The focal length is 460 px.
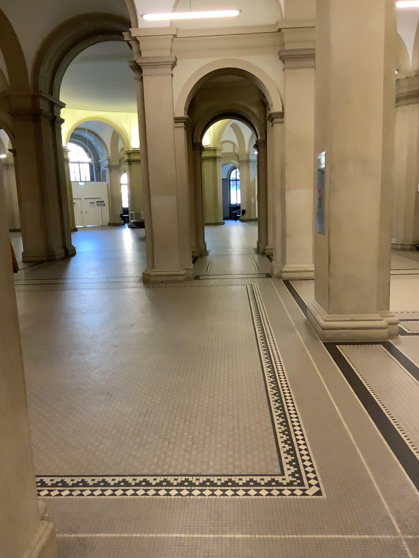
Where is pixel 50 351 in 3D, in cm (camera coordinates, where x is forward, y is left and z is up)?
(498, 170, -84)

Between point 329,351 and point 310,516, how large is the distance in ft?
8.40

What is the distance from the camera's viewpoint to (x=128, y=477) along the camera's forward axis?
107 inches

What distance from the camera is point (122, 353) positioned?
4891 millimetres

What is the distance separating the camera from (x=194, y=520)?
234cm

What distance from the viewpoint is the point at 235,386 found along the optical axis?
3994 millimetres

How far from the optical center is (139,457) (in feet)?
9.59

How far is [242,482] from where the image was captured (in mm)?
2641

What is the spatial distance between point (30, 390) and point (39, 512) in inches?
82.8

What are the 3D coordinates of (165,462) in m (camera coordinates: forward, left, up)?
(2.87, 0.26, -1.17)

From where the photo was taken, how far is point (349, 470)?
2705mm

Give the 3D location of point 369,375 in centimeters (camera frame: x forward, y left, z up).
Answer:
(409, -141, -90)

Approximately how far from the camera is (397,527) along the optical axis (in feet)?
7.37

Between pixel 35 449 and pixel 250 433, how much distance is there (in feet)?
4.70

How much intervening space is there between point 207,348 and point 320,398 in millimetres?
1584

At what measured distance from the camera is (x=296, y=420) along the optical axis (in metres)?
3.32

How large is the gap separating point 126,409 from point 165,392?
42 centimetres
